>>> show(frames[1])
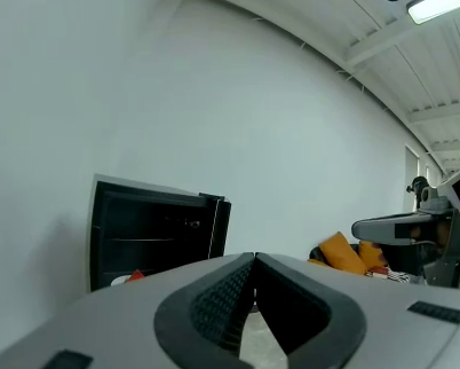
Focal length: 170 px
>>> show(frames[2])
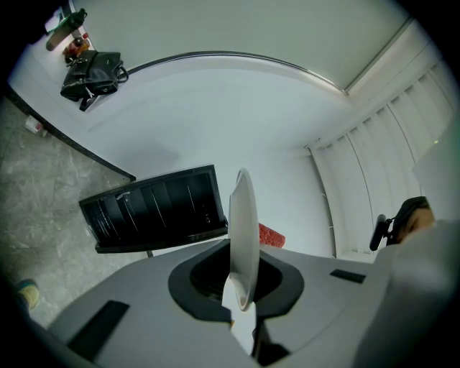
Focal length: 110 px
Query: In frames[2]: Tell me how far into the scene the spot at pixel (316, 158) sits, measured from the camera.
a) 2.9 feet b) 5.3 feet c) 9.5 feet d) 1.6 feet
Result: b) 5.3 feet
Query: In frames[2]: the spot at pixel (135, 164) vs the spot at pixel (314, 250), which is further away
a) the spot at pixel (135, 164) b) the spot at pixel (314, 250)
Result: b) the spot at pixel (314, 250)
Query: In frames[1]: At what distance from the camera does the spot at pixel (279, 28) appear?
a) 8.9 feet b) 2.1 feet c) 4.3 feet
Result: c) 4.3 feet
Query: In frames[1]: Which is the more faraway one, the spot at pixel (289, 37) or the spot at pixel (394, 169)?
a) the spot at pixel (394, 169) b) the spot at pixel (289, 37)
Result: a) the spot at pixel (394, 169)
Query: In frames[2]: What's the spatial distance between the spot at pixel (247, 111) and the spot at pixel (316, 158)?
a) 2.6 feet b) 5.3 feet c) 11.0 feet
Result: b) 5.3 feet
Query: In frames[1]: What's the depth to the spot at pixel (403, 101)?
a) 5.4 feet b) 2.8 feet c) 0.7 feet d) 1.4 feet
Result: a) 5.4 feet
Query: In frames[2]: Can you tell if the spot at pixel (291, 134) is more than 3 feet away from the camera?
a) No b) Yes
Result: b) Yes
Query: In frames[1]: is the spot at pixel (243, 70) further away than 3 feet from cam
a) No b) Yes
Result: b) Yes
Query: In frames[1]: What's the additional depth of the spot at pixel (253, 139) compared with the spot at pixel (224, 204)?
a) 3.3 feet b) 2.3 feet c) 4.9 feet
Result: b) 2.3 feet
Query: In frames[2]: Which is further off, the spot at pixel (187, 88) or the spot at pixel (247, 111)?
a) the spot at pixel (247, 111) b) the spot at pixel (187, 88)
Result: a) the spot at pixel (247, 111)
